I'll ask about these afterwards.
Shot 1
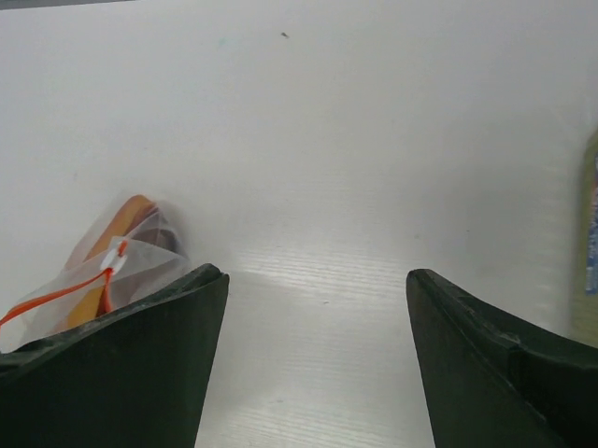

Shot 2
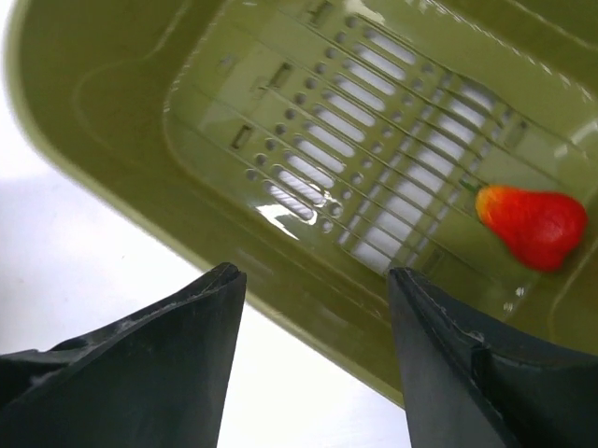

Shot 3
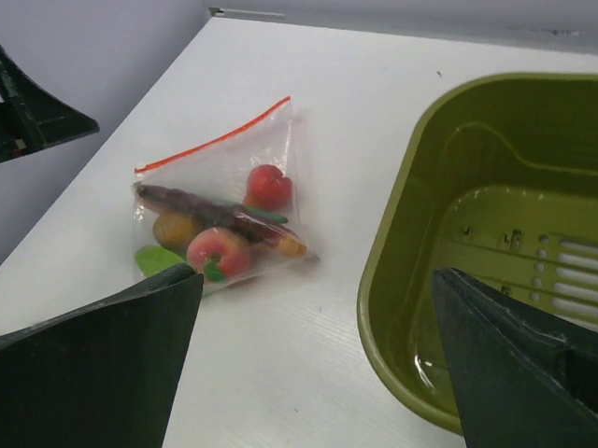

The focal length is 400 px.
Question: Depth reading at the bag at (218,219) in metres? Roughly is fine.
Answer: 0.49 m

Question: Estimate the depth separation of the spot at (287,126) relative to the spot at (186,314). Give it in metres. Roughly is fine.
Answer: 0.48 m

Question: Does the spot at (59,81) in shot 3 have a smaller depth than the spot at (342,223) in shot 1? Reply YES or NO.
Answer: NO

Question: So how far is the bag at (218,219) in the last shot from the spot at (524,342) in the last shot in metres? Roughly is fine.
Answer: 0.44 m

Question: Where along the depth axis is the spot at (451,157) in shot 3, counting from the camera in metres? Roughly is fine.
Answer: 0.37 m

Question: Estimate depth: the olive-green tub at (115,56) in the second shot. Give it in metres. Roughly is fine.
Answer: 0.30 m

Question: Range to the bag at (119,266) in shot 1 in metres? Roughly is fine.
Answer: 0.39 m

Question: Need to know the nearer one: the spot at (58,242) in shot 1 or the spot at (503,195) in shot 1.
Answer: the spot at (503,195) in shot 1

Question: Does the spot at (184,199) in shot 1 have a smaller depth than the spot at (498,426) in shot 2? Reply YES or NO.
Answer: NO

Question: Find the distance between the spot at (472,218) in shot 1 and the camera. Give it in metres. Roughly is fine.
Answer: 0.40 m

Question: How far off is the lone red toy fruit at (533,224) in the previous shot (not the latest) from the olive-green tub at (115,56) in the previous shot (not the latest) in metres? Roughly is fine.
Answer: 0.33 m

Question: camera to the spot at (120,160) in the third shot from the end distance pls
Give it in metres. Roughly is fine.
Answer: 0.53 m

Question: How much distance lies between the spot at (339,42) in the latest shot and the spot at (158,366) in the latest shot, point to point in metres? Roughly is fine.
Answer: 0.67 m

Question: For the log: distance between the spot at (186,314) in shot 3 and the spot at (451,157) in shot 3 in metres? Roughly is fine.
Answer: 0.31 m

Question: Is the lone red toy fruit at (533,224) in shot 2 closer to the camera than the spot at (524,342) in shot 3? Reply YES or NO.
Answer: NO

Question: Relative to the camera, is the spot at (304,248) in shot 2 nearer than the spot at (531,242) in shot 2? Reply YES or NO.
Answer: NO

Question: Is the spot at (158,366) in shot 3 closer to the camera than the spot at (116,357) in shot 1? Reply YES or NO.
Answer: NO

